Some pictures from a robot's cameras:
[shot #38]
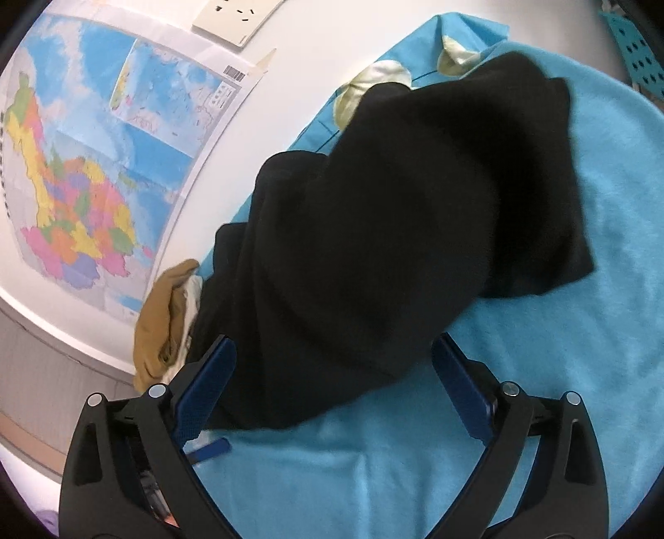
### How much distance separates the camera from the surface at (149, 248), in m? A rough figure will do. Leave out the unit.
0.45

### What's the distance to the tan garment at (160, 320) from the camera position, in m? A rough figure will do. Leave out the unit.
0.35

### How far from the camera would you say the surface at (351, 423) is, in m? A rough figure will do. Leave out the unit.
0.13

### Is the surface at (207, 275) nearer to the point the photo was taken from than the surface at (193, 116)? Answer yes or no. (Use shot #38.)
no

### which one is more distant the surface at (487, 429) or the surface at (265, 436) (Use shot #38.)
surface at (265, 436)

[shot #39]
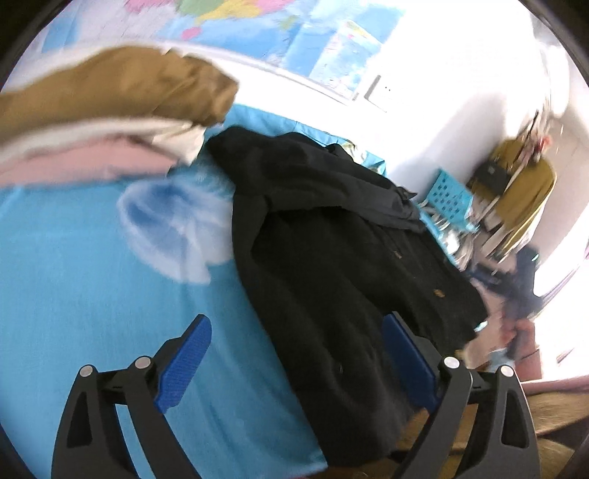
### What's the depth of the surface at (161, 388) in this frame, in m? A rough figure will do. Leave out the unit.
0.06

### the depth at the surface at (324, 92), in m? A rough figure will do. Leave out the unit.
0.43

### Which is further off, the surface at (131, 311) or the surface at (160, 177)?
surface at (160, 177)

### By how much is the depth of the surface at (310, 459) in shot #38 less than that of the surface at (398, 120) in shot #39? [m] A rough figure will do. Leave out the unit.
0.41

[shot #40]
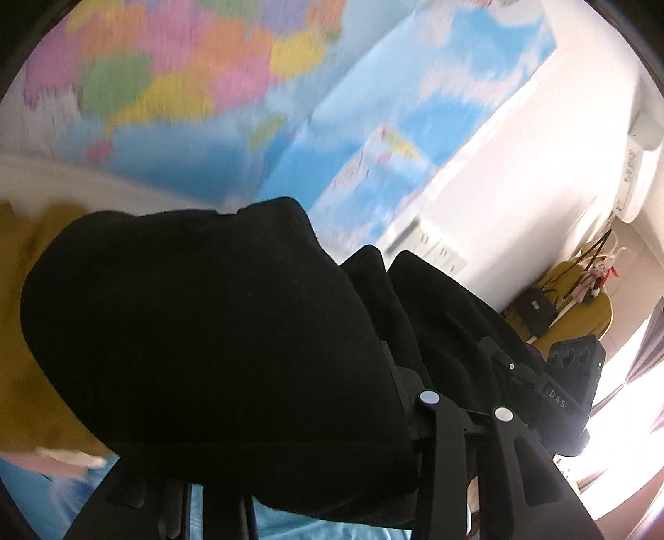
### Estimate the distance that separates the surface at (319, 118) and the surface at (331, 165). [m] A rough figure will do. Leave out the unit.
0.06

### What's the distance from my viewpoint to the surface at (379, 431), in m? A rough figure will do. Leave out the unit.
0.07

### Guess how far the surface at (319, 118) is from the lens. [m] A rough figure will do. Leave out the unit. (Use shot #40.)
0.23

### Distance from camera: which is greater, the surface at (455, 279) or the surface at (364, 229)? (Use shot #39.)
surface at (455, 279)

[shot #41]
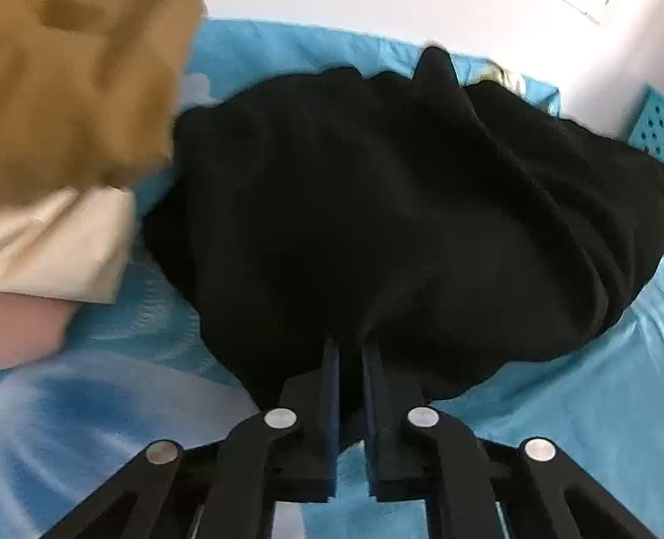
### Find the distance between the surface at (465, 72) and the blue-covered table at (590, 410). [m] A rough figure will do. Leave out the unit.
0.39

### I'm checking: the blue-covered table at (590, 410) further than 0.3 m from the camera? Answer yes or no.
no

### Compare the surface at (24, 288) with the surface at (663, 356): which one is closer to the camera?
surface at (24, 288)

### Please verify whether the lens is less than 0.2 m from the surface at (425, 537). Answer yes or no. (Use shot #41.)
yes

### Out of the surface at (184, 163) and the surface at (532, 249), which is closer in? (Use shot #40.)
surface at (184, 163)

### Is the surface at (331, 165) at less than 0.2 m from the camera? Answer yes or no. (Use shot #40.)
no

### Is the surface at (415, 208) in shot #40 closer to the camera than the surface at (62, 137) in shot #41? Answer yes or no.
no

